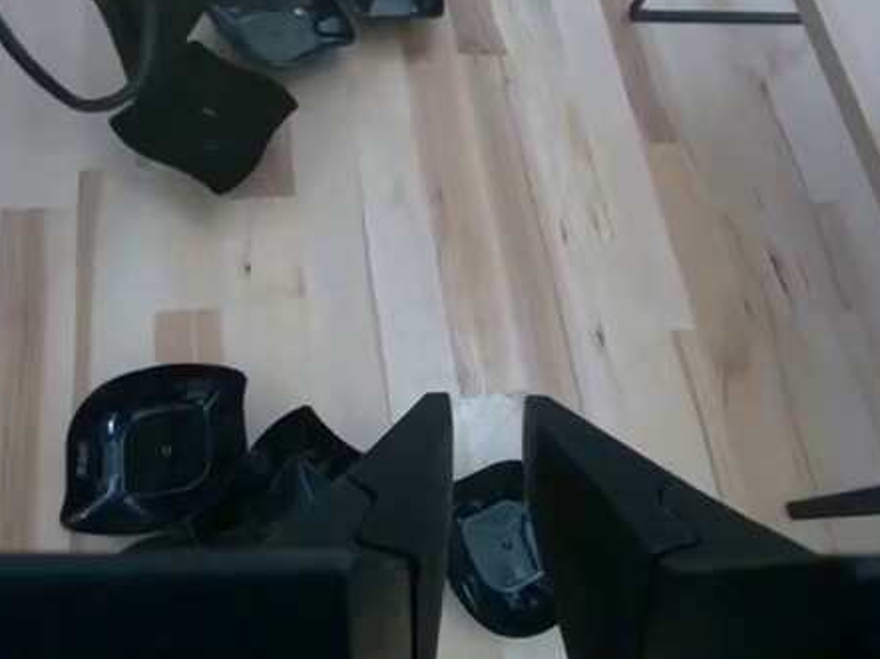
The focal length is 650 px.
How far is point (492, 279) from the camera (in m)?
0.431
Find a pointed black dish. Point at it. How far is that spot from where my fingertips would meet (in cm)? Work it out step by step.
Where the fingertips would meet: at (488, 417), depth ≈ 10.9 cm
Pointed black dish: at (158, 423), depth ≈ 34.2 cm
Forward = object depth − fingertip depth = 34.2 − 10.9 = 23.3 cm
Right of the fingertips ≈ -15.2 cm
Down from the fingertips ≈ 4.3 cm
Straight-line distance = √(forward² + right² + down²) = √(23.3² + (-15.2)² + 4.3²) = 28.1 cm
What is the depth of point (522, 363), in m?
0.414
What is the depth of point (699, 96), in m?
0.515
